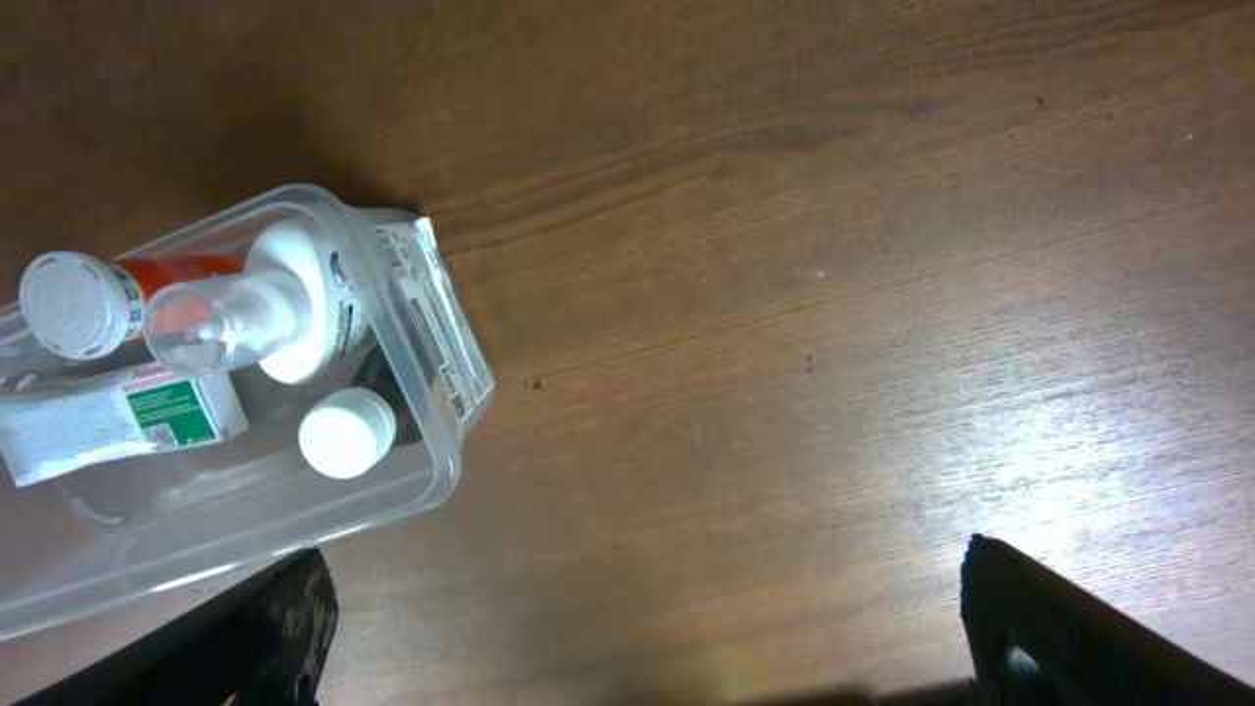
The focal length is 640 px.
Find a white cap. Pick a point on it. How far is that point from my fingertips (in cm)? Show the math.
Where the fingertips would meet: at (620, 584), depth ≈ 9.5 cm
White cap: at (346, 434), depth ≈ 22.9 cm
Ahead = object depth - fingertip depth = 22.9 - 9.5 = 13.4 cm
Right of the fingertips ≈ -9.9 cm
Down from the fingertips ≈ -0.5 cm
Straight-line distance = √(ahead² + right² + down²) = √(13.4² + (-9.9)² + (-0.5)²) = 16.7 cm
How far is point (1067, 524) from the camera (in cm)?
32.9
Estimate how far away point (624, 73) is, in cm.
29.7
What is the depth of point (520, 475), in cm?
35.6
